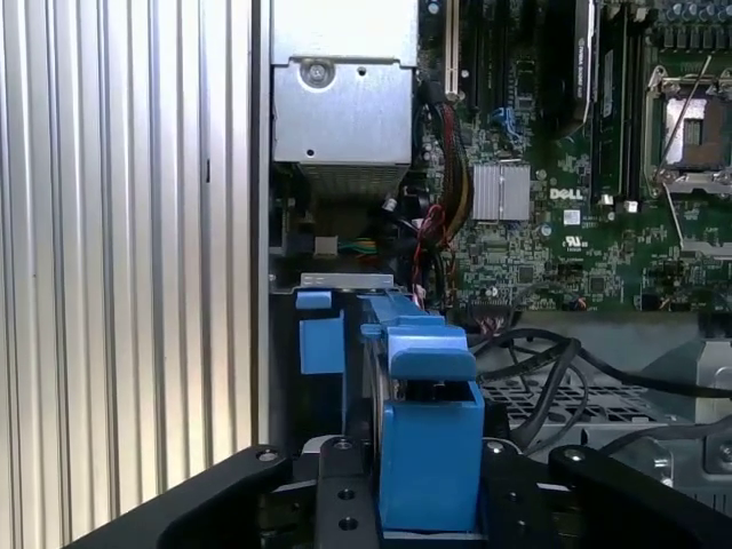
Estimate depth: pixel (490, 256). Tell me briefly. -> Relative to the camera, pixel (490, 256) sits at a depth of 35.2cm.
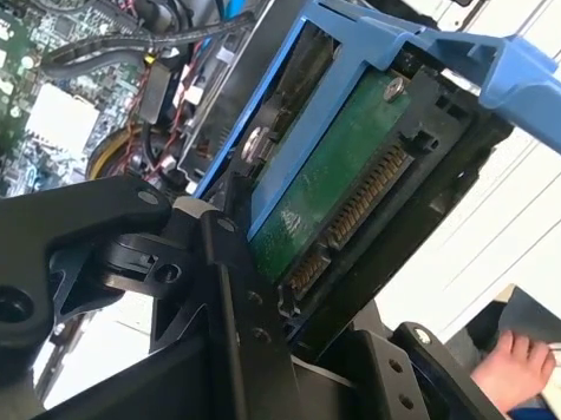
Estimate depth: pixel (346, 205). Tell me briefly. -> Relative to the camera, pixel (346, 205) sits at a depth of 10.7cm.
